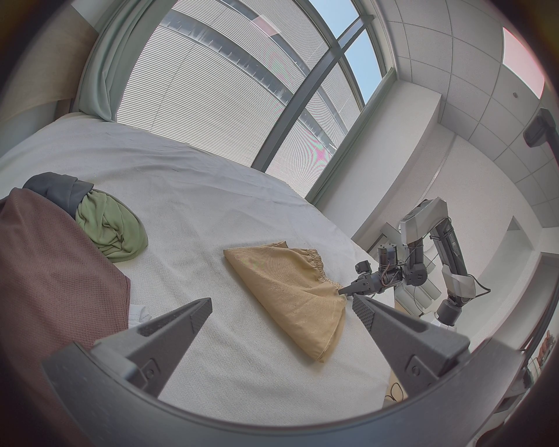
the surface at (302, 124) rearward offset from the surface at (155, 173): 108 cm
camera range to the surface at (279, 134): 136 cm
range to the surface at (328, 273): 46 cm
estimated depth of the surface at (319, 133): 164 cm
